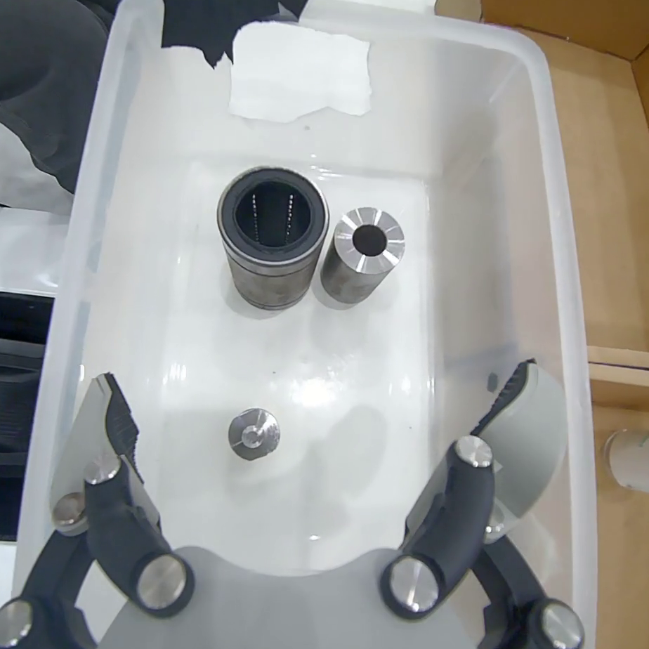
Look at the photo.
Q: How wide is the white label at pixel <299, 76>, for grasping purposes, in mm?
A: 47 mm
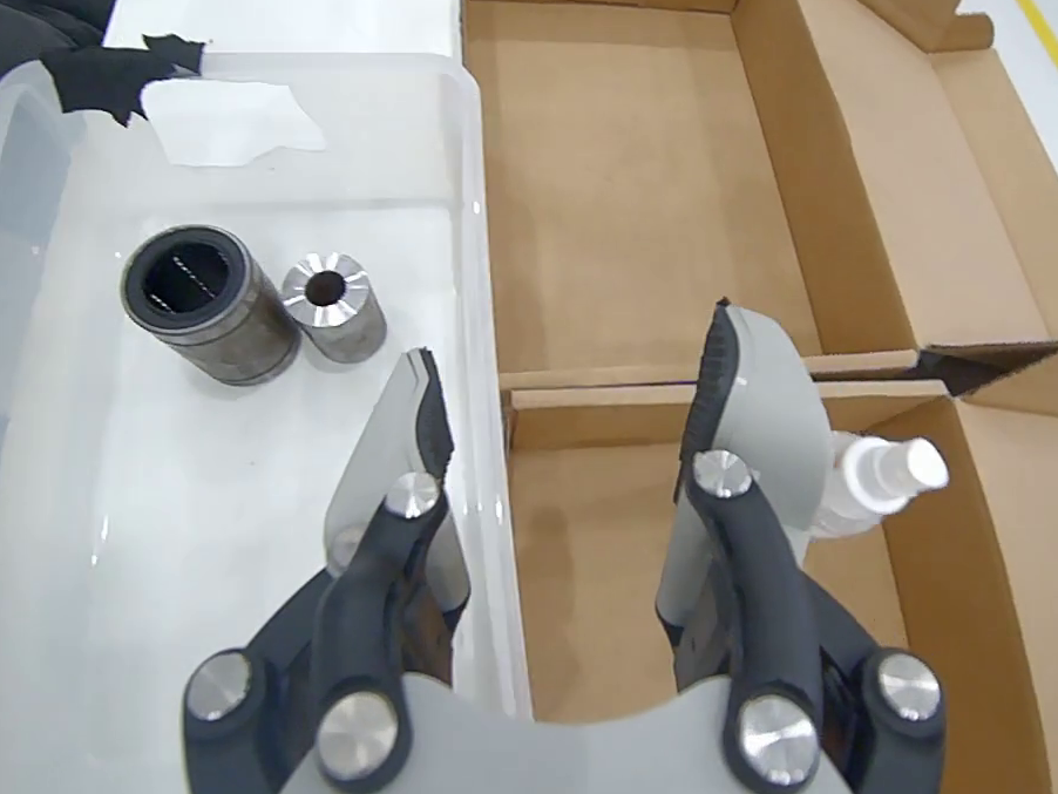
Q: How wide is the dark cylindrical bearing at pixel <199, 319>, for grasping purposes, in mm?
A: 52 mm
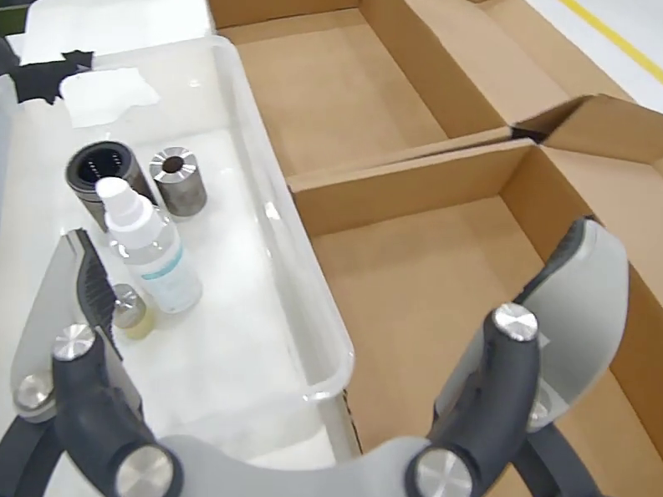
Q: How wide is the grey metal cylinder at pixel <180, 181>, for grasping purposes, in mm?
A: 36 mm
